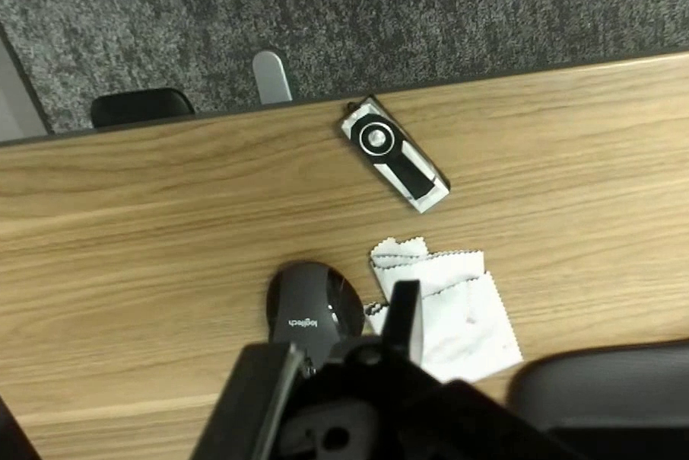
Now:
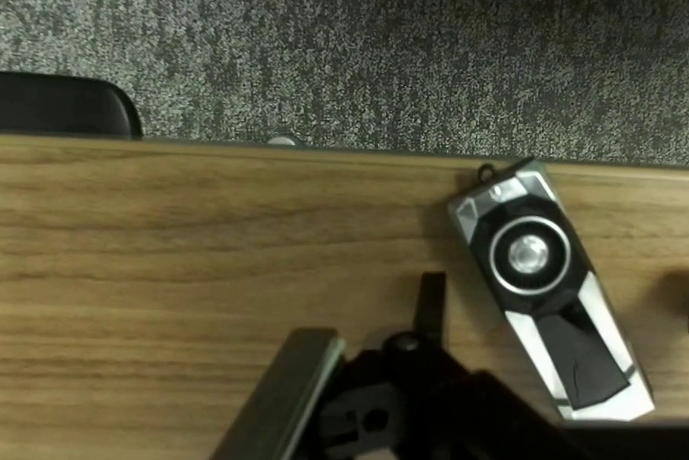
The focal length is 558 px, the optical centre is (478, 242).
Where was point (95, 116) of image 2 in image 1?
[168, 107]
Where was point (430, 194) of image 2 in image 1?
[333, 118]
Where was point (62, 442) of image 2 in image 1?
[205, 260]
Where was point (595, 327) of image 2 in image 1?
[413, 163]
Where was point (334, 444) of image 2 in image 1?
on the gripper
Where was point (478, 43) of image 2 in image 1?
out of view
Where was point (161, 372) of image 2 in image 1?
[239, 221]
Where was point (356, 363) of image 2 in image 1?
on the gripper
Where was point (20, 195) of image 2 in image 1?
[153, 154]
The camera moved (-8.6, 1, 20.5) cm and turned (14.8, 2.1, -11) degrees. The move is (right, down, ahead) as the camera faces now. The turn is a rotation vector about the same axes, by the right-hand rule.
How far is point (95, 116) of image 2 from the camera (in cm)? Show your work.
In image 1: (168, 107)
Lens distortion: small
With the camera's turn undone = (168, 107) rotated by (-14.8, -2.1, 11) degrees = (172, 195)
Shift in y = 195 − 116 = 79 px
Pixels from centre = 195 − 242 = -47 px
Depth = (focal length × move down − pixels from centre × move ahead) / shift = (558 × 1 − (-47) × 20.5) / 79 = (558 − (-963.5)) / 79 = 1521.5 / 79 = 19.3 cm
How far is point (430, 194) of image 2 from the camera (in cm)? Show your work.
In image 1: (333, 118)
Lens distortion: small
With the camera's turn undone = (333, 118) rotated by (-14.8, -2.1, 11) degrees = (328, 236)
Shift in x = 328 − 430 = -102 px
Pixels from centre = 328 − 478 = -150 px
Depth = (focal length × move right − pixels from centre × move ahead) / shift = (558 × (-8.6) − (-150) × 20.5) / (-102) = (-4798.8 − (-3075)) / (-102) = -1723.8 / (-102) = 16.9 cm
